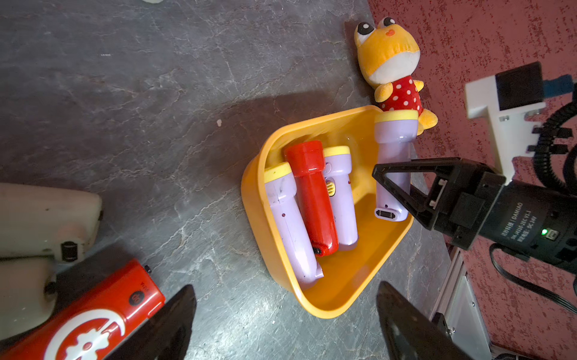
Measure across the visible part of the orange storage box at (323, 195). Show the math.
Real size ≈ 16.4 cm
Edge pixels: (302, 121), (353, 301)
Apparent size = √((353 − 302)² + (301 − 121)²) = 187 px
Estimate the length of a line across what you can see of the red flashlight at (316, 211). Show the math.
Real size ≈ 11.7 cm
Edge pixels: (302, 143), (325, 255)
Apparent size = √((325 − 302)² + (255 − 143)²) = 114 px
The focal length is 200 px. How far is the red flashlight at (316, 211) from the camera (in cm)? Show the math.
Depth = focal length × real size ÷ apparent size = 200 × 11.7 ÷ 114 = 20.5 cm
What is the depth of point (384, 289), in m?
0.088
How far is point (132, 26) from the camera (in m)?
0.178
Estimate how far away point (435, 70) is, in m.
0.465
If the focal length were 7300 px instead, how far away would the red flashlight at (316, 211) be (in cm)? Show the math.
Depth = focal length × real size ÷ apparent size = 7300 × 11.7 ÷ 114 = 749.2 cm
